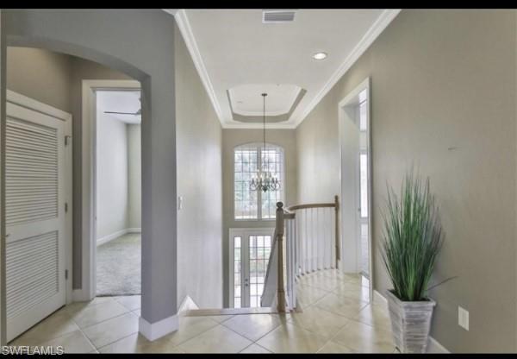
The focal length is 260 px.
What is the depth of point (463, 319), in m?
1.672
